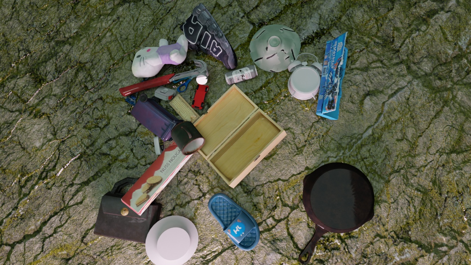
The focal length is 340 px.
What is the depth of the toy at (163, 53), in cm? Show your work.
Opposite edges: (131, 70), (187, 43)
Real size across the view ≈ 20.8 cm
Size in pixels = √((187 - 131)² + (70 - 43)²) = 62 px
Distance from the camera = focal length × real size / size in pixels = 340 × 20.8 / 62 = 114.1 cm
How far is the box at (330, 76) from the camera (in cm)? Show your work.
Opposite edges: (343, 33), (329, 119)
Real size across the view ≈ 27.4 cm
Size in pixels = √((343 - 329)² + (119 - 33)²) = 87 px
Distance from the camera = focal length × real size / size in pixels = 340 × 27.4 / 87 = 107.1 cm
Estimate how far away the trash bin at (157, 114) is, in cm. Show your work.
Opposite edges: (131, 110), (172, 139)
Real size across the view ≈ 16.8 cm
Size in pixels = √((172 - 131)² + (139 - 110)²) = 50 px
Distance from the camera = focal length × real size / size in pixels = 340 × 16.8 / 50 = 114.2 cm
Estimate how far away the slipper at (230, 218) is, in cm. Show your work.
Opposite edges: (213, 195), (256, 245)
Real size across the view ≈ 21.5 cm
Size in pixels = √((256 - 213)² + (245 - 195)²) = 66 px
Distance from the camera = focal length × real size / size in pixels = 340 × 21.5 / 66 = 110.8 cm
